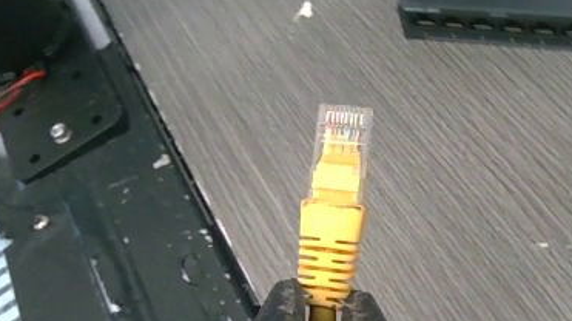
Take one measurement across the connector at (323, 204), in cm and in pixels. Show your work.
Real size: about 1.3 cm
Endpoints: (301, 203), (362, 207)
Size in pixels = sqrt((362 - 301)^2 + (207 - 203)^2) = 61 px
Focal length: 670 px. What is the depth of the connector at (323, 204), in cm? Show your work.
Depth = focal length * real size / size in pixels = 670 * 1.3 / 61 = 14.3 cm
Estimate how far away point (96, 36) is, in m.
0.410
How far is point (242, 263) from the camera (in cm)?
31.2
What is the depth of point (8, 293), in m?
0.336
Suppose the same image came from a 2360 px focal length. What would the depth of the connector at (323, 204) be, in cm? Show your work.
Depth = focal length * real size / size in pixels = 2360 * 1.3 / 61 = 50.3 cm
